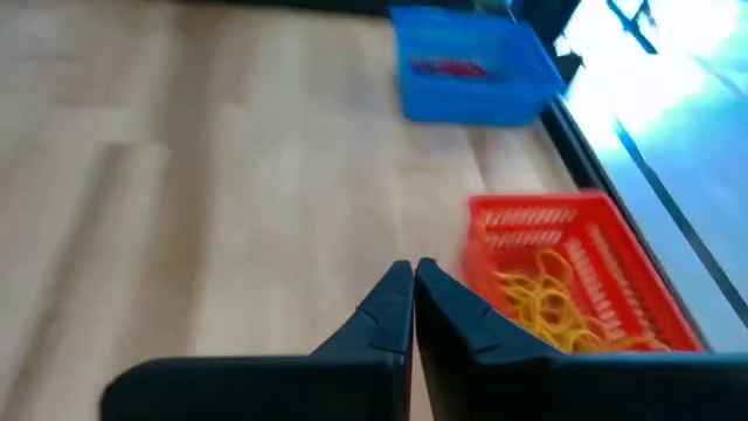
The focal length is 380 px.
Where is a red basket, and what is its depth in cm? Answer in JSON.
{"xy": [573, 223], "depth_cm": 28.7}
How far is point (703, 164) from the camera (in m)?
1.893
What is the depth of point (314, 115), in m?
0.353
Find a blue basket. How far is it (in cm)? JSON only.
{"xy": [503, 98], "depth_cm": 35.3}
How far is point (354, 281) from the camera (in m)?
0.264
